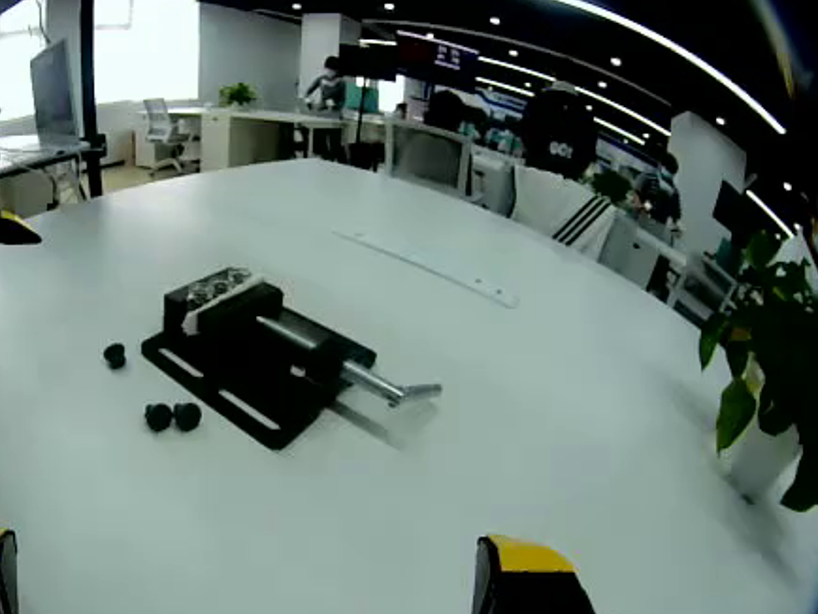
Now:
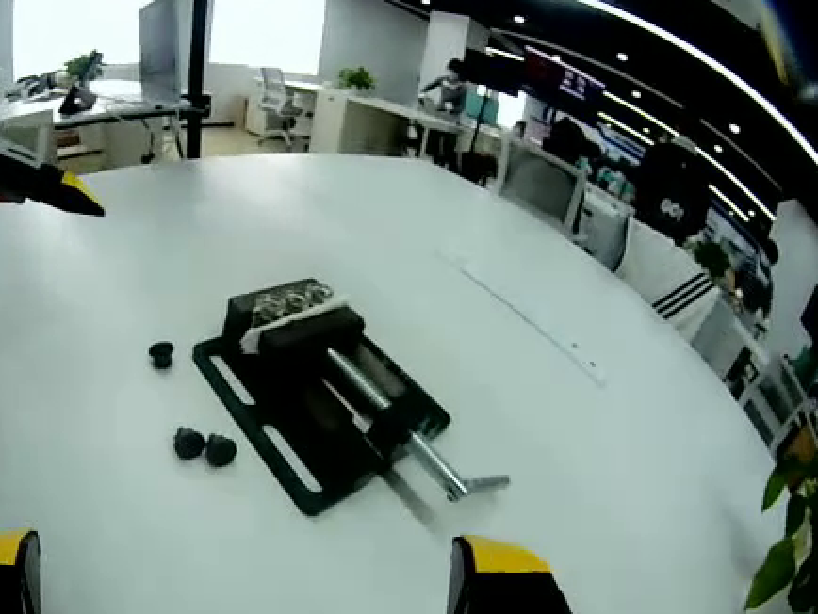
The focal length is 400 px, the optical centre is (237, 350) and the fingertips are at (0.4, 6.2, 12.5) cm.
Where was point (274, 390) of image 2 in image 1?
[218, 363]
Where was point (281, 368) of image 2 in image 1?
[220, 340]
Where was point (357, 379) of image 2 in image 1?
[285, 333]
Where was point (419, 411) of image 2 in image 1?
[344, 344]
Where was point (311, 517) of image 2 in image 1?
[277, 450]
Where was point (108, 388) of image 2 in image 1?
[73, 391]
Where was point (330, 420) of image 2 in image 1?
[276, 375]
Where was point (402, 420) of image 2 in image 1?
[332, 355]
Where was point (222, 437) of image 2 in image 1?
[186, 404]
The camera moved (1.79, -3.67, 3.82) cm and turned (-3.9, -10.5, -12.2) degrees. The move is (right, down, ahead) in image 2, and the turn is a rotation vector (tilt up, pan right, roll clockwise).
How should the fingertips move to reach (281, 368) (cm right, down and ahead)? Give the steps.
Same point in image 1: (220, 340)
Lens distortion: small
With the camera's turn undone = (220, 340) rotated by (3.9, 10.5, 12.2) degrees = (299, 317)
Parallax in y = 317 - 368 = -51 px
Pixels from centre = 317 - 350 = -33 px
Depth = (focal length × move down - pixels from centre × move ahead) / parallax = (400 × (-3.67) - (-33) × 3.82) / (-51) = (-1468 - (-126.06)) / (-51) = -1341.94 / (-51) = 26.3 cm
Right of the camera = (x - centre x) × depth / focal length = (281 - 237) × 26.3 / 400 = 2.9 cm
Down from the camera = (y - centre y) × depth / focal length = (368 - 350) × 26.3 / 400 = 1.2 cm
Offset = (right, down, depth) - fingertips = (2.9, 1.2, 26.3) - (0.4, 6.2, 12.5) = (2.5, -5.0, 13.8) cm
Would the fingertips close on that exact spot? no
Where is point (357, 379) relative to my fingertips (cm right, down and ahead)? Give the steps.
Same point in image 1: (285, 333)
Lens distortion: small
With the camera's turn undone = (285, 333) rotated by (3.9, 10.5, 12.2) degrees = (367, 324)
Parallax in y = 324 - 379 = -55 px
Pixels from centre = 324 - 350 = -26 px
Depth = (focal length × move down - pixels from centre × move ahead) / parallax = (400 × (-3.67) - (-26) × 3.82) / (-55) = (-1468 - (-99.32)) / (-55) = -1368.68 / (-55) = 24.9 cm
Right of the camera ≈ 7.7 cm
Down from the camera ≈ 1.9 cm
Offset = (right, down, depth) - fingertips = (7.7, 1.9, 24.9) - (0.4, 6.2, 12.5) = (7.3, -4.3, 12.4) cm
Would the fingertips close on that exact spot? no
